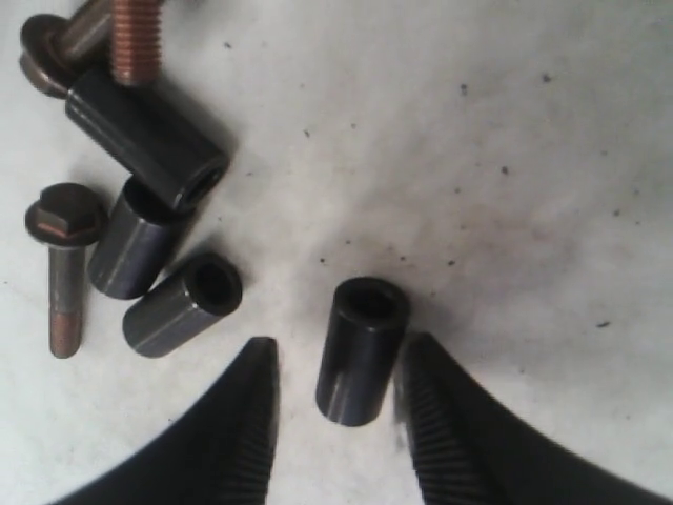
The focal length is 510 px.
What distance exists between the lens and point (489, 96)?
0.315 ft

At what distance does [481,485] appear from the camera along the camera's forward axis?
0.065 m

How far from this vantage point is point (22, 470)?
260 mm

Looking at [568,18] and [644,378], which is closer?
[568,18]

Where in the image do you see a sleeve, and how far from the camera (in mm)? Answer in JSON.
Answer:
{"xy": [360, 350], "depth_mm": 115}

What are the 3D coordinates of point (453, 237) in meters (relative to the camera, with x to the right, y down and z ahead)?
(0.025, 0.002, 0.111)

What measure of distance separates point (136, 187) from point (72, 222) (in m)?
0.027

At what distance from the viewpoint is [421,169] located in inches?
4.23

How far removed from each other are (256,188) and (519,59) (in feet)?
0.216

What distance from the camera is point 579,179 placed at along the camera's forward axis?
0.096m

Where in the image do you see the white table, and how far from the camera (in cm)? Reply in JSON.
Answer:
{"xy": [526, 189], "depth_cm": 10.1}

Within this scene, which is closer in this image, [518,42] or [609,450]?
[518,42]

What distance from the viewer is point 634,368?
0.109 metres

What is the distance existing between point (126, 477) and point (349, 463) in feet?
0.343

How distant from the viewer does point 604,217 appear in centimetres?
9.8

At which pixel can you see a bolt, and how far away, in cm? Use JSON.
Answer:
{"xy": [63, 264], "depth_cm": 15.3}

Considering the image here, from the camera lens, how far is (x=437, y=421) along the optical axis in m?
0.089

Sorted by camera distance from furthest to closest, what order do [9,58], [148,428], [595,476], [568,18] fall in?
[148,428]
[9,58]
[568,18]
[595,476]

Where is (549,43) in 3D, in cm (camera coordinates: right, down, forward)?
(3.6, -3.2, 8.9)

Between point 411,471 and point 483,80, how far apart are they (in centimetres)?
11.1
